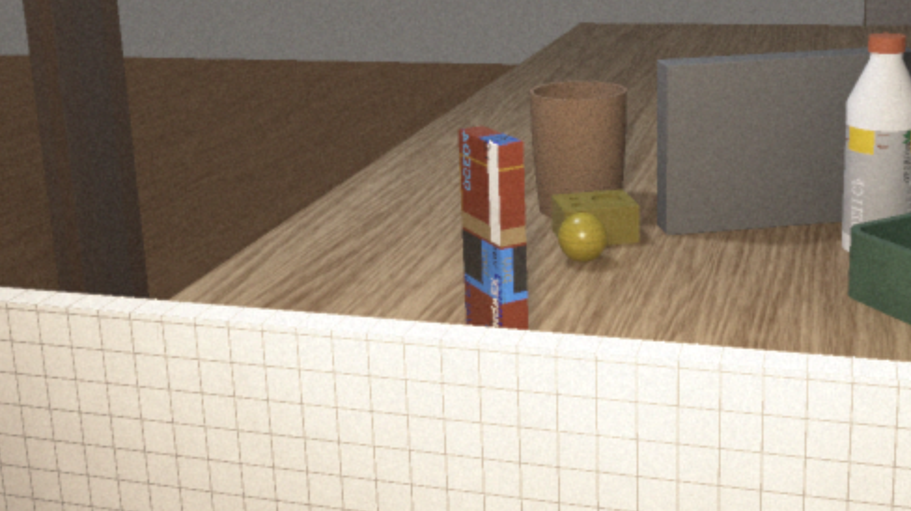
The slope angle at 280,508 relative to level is 90 deg.
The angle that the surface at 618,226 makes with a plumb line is 0 deg.
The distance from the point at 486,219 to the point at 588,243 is 0.20 m.
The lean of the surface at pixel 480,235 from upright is 0 deg.
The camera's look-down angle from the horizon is 19 deg.
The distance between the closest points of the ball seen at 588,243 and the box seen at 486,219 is 0.14 m.
